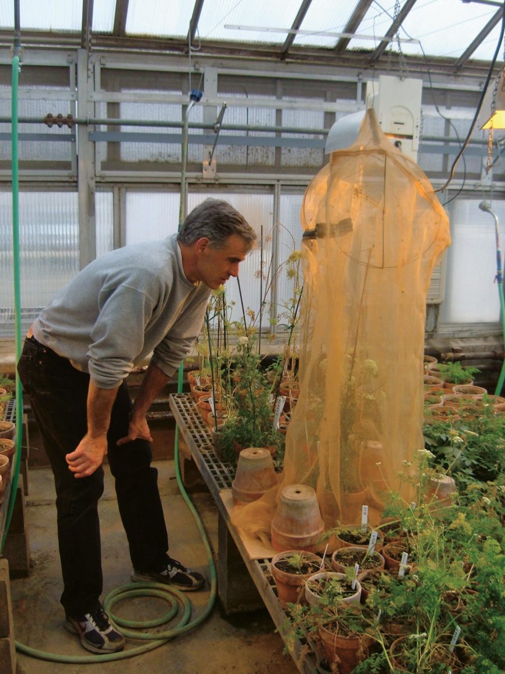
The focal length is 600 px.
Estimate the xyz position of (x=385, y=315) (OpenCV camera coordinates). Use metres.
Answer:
(0.40, -0.07, 1.81)

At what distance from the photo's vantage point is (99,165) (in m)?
4.03

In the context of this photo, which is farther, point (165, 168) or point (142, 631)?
point (165, 168)

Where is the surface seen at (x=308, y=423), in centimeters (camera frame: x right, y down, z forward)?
(18, 28, 196)

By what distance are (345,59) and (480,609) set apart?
3.98 m

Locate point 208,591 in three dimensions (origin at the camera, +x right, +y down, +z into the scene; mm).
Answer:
(-185, 1071, 2527)

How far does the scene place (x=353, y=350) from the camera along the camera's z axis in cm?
184

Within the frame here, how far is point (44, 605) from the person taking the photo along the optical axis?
242cm

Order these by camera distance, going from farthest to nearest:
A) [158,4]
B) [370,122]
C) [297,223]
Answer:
1. [297,223]
2. [158,4]
3. [370,122]

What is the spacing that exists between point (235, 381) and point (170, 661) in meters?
1.43

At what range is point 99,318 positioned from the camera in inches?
72.6

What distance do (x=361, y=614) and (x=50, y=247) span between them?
343 cm

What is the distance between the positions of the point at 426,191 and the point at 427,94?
3249 mm

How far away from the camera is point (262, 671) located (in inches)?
83.1

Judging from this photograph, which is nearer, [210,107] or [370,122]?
[370,122]

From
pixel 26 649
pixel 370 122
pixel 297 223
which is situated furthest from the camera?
pixel 297 223

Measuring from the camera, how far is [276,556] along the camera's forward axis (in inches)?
66.2

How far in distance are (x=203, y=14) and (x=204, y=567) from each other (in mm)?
3239

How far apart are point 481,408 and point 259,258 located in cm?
213

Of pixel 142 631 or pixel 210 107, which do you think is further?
pixel 210 107

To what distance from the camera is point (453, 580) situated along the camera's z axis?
4.09 feet

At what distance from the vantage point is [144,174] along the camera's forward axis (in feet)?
13.5

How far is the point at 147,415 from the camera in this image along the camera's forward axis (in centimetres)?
394
